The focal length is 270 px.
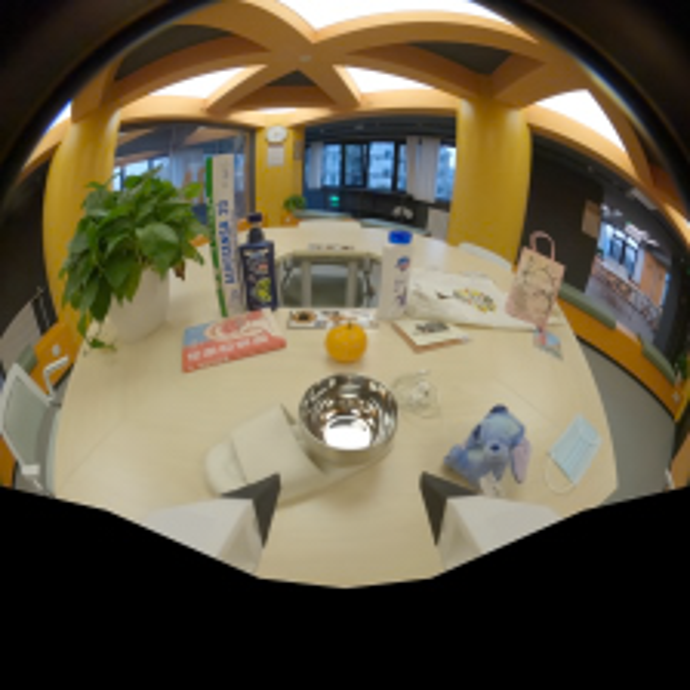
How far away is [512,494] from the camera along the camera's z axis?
0.864 ft

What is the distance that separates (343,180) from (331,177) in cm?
33.0

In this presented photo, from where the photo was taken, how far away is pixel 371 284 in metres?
1.623

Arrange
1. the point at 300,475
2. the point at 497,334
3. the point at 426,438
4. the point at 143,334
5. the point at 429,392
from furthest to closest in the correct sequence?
the point at 497,334, the point at 143,334, the point at 429,392, the point at 426,438, the point at 300,475

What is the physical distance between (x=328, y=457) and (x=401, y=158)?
18.949 feet

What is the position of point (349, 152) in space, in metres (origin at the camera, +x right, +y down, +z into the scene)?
(0.099, -4.317, 4.821)

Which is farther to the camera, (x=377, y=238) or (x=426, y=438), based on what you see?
(x=377, y=238)

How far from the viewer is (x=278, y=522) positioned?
0.806 ft

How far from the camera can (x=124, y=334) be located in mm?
478

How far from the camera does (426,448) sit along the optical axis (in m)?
0.337

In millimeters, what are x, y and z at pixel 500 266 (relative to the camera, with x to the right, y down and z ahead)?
(776, -403, 1142)

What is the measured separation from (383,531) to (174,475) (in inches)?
10.64

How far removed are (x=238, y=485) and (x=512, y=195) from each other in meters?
3.101

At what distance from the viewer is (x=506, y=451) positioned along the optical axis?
0.784ft

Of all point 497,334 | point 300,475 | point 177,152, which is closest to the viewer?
point 300,475

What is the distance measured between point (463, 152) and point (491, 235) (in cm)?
98.8

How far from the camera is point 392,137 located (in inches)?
163.65

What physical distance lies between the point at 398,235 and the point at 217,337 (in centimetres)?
43.2

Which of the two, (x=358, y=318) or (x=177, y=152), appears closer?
(x=358, y=318)

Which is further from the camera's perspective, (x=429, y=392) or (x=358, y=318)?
(x=358, y=318)

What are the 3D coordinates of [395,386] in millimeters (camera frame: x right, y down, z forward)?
(83, 65, 433)

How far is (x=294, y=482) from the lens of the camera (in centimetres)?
26.7

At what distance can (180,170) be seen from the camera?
3124mm
